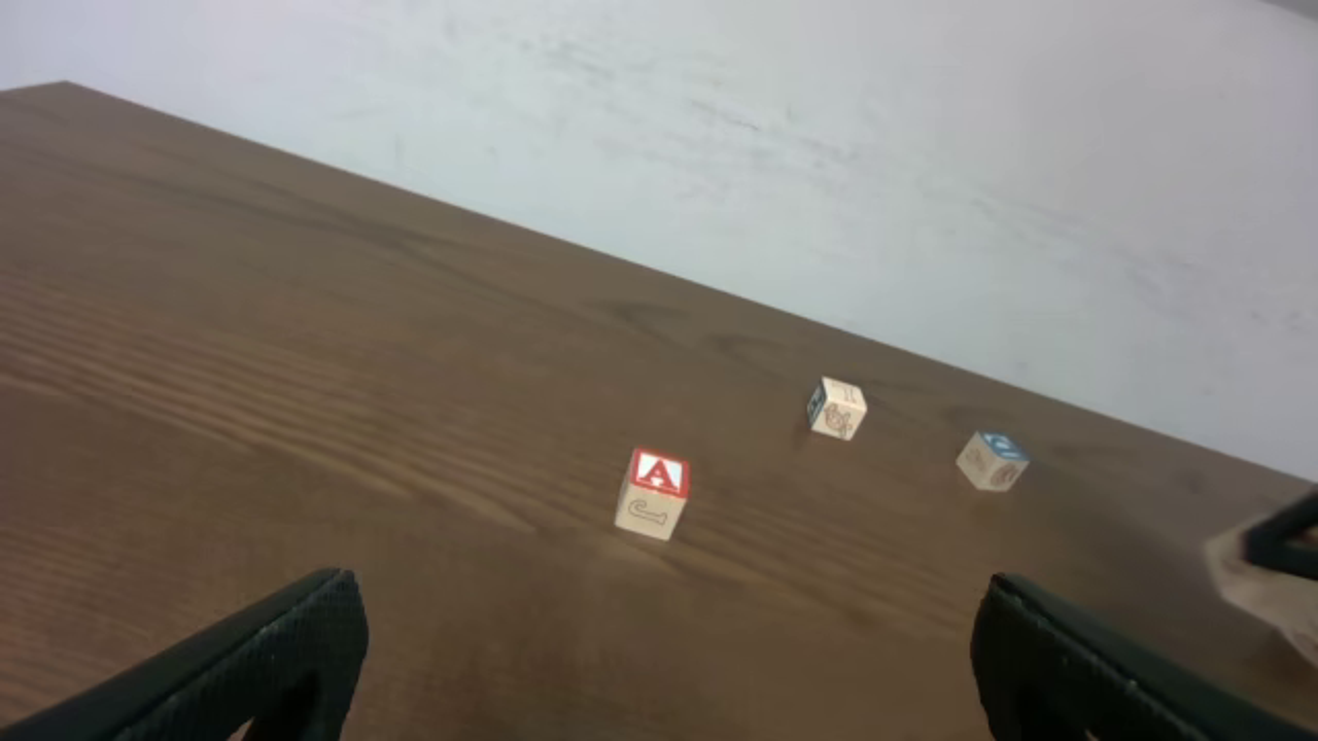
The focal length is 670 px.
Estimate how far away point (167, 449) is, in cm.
29.4
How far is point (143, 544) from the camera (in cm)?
25.5
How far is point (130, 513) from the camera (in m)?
0.264
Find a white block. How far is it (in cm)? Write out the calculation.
Position in the image: (991, 462)
Edges: (970, 439), (1014, 483)
Size in pixels = √((1014 - 970)² + (483 - 439)²) = 62 px
True size ≈ 4.2 cm
Depth = focal length · true size / size in pixels = 670 · 4.2 / 62 = 45.4 cm
